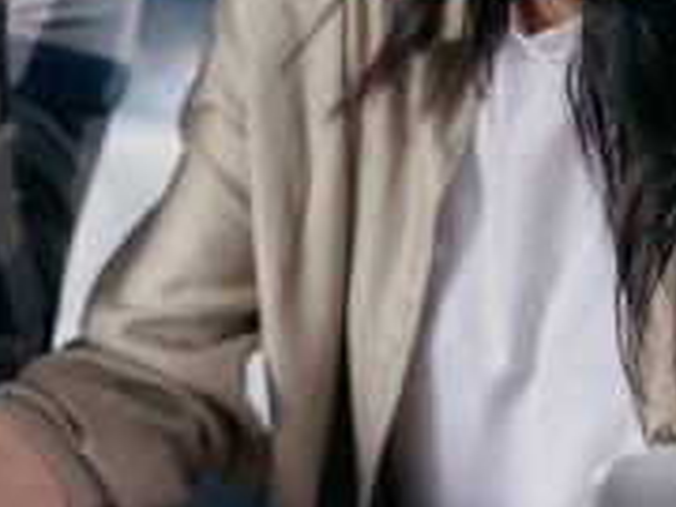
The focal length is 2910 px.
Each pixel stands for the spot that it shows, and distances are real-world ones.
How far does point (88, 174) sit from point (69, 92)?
2.8 inches

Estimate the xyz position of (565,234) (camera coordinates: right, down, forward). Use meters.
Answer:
(0.13, -0.01, 1.67)

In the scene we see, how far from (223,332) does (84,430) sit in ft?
0.48

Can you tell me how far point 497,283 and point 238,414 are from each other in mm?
172

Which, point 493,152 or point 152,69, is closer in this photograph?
point 493,152

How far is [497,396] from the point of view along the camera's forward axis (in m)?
1.70

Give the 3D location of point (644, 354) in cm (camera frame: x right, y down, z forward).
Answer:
(16, 5, 159)

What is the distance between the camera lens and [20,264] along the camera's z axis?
5.96 ft

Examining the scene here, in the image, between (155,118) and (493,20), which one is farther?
(155,118)

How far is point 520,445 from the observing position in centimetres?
170

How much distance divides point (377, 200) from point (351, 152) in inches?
1.2

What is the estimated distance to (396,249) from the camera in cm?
168

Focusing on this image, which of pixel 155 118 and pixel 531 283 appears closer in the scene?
pixel 531 283

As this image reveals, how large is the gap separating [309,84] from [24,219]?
11.3 inches

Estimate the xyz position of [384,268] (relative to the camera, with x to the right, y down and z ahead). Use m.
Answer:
(0.03, 0.01, 1.68)

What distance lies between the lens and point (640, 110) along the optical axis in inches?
59.5

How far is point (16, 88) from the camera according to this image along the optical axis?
6.12 ft

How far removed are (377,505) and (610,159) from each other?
295 millimetres

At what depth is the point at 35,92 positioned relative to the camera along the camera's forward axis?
1871 millimetres

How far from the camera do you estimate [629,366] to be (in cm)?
160

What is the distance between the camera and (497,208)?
1.68 m
